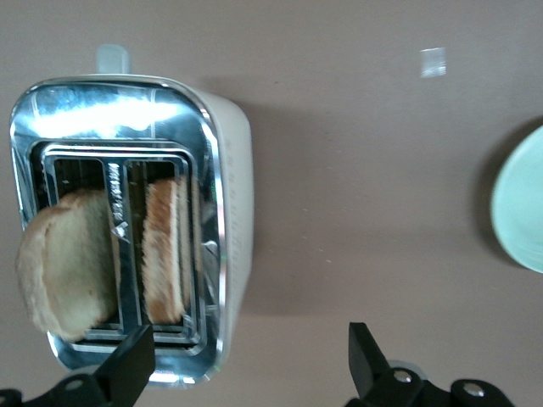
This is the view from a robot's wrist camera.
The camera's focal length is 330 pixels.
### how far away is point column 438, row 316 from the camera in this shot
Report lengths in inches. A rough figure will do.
18

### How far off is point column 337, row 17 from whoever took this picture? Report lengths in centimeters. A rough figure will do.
36

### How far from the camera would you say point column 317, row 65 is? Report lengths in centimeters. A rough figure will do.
37

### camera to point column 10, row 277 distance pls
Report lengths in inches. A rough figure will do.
18

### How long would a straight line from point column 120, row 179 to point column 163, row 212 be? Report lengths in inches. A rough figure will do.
2

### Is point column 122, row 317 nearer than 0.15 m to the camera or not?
No

